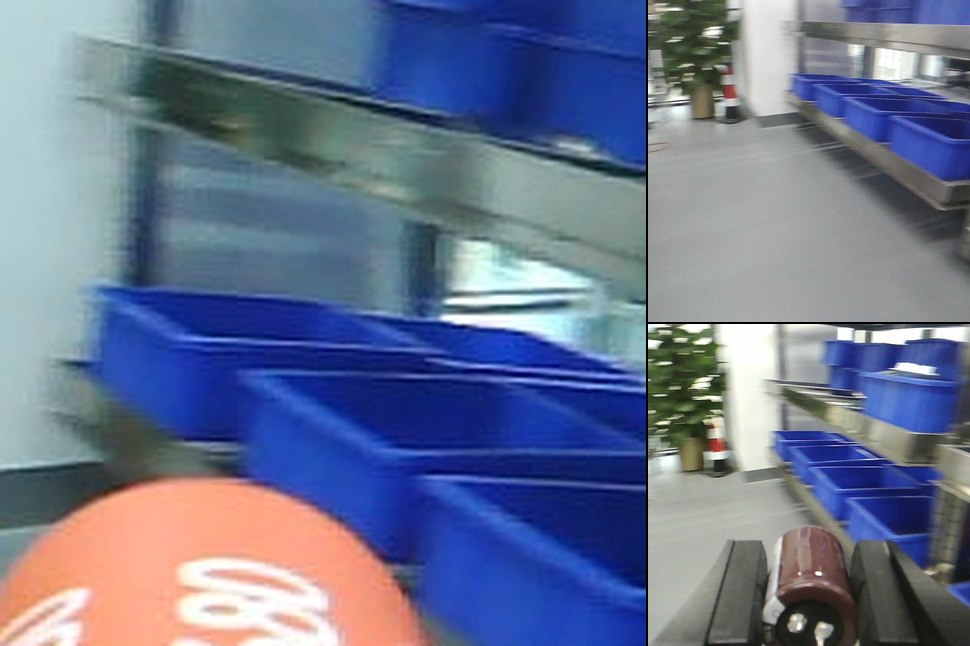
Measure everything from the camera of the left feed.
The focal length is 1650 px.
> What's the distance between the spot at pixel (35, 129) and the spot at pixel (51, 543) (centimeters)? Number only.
240.9
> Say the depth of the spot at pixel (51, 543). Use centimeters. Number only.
15.7
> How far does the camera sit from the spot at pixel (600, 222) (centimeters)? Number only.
164.4
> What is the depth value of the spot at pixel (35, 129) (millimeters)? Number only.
2508
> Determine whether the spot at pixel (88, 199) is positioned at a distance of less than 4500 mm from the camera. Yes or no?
yes
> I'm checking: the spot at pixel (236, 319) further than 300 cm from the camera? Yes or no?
no
